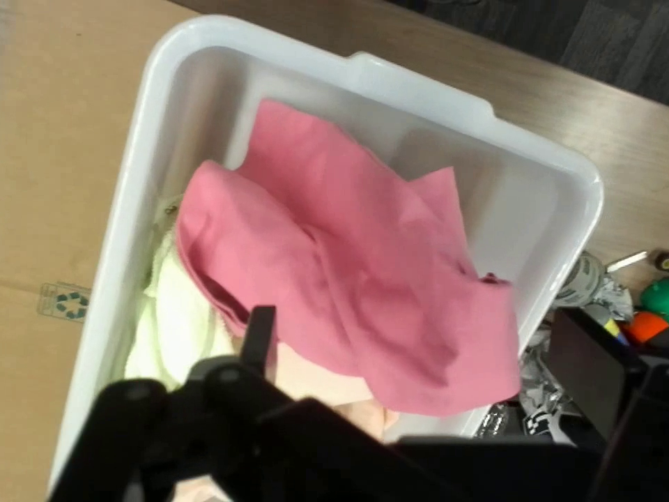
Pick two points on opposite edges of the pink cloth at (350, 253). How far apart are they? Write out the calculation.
Physical size ≈ 19.1 cm
Endpoints: (193, 175), (516, 336)
Size in the image = √((516 − 193)² + (336 − 175)²) = 361 px
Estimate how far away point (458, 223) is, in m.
0.28
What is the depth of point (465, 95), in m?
0.27
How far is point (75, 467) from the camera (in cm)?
8.6
